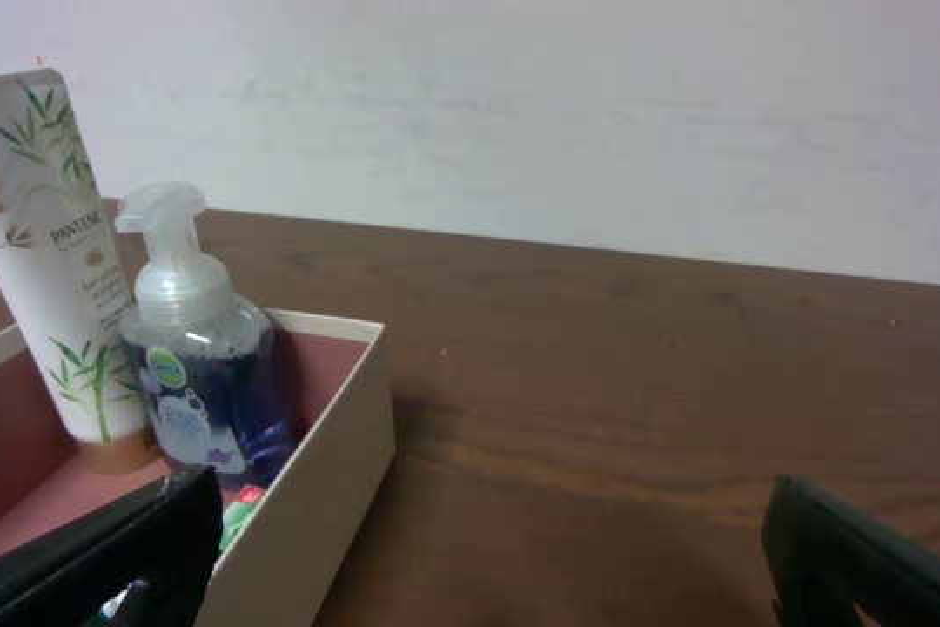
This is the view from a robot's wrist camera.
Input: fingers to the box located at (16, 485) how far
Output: From the end effector fingertips to the box located at (16, 485) it is 330 mm.
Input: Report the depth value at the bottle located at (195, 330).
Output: The distance between the lens and the bottle located at (195, 330) is 254 mm.
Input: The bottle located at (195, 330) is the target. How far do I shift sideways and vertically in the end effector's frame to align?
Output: In the tool frame, pointing the fingers straight at the bottle located at (195, 330) calls for a shift of 132 mm left and 42 mm down.
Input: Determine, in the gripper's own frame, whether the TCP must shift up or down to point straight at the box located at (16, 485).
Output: In the gripper's own frame, the vertical direction toward the box located at (16, 485) is down.
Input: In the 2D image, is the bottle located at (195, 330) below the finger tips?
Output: No.
